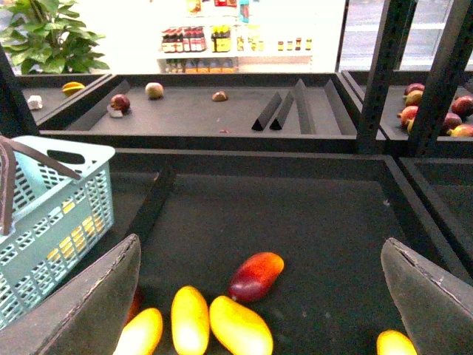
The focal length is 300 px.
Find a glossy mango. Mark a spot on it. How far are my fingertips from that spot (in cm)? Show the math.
Where the fingertips would meet: pixel (259, 247), depth ≈ 10.0 cm
Glossy mango: pixel (252, 281), depth ≈ 51.3 cm
Forward = object depth - fingertip depth = 51.3 - 10.0 = 41.3 cm
Right of the fingertips ≈ 2.0 cm
Down from the fingertips ≈ 15.3 cm
Distance = √(forward² + right² + down²) = √(41.3² + 2.0² + 15.3²) = 44.1 cm
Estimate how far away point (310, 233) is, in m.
0.668
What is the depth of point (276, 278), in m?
0.562
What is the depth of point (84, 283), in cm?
7.4
